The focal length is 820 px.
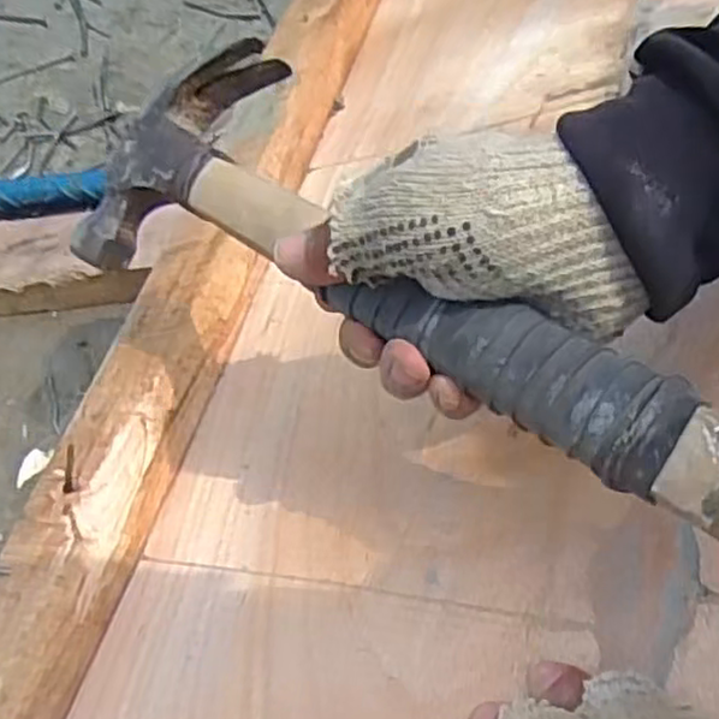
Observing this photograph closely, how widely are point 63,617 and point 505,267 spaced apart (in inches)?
11.20

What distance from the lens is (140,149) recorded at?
0.41 meters

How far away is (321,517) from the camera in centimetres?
38.5

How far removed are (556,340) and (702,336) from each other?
9.3 cm

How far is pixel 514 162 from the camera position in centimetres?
25.6

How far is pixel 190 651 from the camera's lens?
0.38 m

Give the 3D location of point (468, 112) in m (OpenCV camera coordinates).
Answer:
(0.069, -0.151, 0.516)

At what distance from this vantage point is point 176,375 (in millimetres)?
475

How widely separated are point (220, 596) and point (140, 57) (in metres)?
0.54

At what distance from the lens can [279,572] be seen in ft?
1.24

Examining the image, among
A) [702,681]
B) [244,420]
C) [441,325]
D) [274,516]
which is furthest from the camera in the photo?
[244,420]

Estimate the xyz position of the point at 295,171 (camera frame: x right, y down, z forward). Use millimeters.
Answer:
(-40, -124, 571)

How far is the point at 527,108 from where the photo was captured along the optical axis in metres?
0.49

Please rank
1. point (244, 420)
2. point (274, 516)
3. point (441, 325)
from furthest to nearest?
1. point (244, 420)
2. point (274, 516)
3. point (441, 325)

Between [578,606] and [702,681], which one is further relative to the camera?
[578,606]

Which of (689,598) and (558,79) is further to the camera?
(558,79)

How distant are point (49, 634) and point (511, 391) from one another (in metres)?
0.27

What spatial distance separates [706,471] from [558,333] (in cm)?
6.8

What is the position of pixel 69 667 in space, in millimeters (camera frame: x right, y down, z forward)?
(-139, 150, 404)

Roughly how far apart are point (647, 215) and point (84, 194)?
525mm

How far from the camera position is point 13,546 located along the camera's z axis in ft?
1.44

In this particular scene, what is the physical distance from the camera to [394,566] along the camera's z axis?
34.1cm
